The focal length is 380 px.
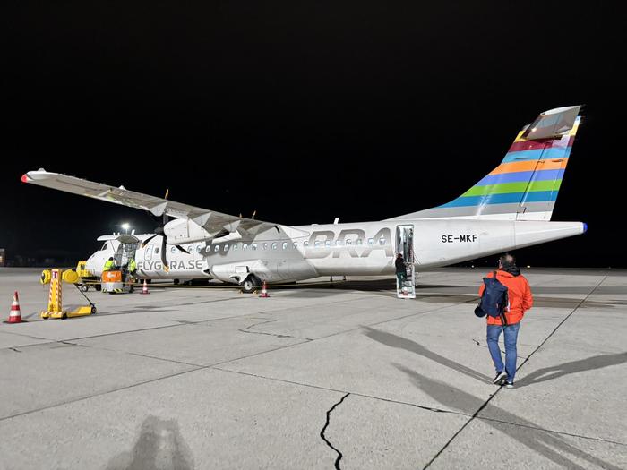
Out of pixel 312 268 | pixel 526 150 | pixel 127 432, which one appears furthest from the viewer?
pixel 312 268

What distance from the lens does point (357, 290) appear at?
724 inches

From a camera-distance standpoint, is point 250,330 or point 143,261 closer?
point 250,330

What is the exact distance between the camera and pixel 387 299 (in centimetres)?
1409

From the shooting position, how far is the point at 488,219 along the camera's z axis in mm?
14273

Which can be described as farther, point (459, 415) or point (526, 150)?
point (526, 150)

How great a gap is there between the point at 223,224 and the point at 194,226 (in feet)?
4.13

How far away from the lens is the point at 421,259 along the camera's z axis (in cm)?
1486

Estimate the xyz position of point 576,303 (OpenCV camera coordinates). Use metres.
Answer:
(8.84, 2.29, 12.80)

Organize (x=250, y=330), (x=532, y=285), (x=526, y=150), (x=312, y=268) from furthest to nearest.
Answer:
(x=532, y=285) > (x=312, y=268) > (x=526, y=150) > (x=250, y=330)

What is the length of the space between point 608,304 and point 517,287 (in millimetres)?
10673

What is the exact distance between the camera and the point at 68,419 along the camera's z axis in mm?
3666

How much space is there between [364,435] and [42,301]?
15275mm

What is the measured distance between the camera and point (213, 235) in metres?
17.8

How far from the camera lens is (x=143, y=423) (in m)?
3.57

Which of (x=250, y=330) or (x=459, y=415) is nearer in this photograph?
(x=459, y=415)

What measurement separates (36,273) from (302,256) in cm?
3540

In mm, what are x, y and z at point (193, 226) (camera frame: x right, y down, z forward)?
(-5427, -363, 17156)

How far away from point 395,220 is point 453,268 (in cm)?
4082

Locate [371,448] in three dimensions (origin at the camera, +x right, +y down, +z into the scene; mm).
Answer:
(468, 1736, 3088)

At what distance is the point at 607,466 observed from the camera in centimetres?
280

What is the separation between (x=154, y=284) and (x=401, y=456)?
25.6 metres

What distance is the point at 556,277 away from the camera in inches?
1051
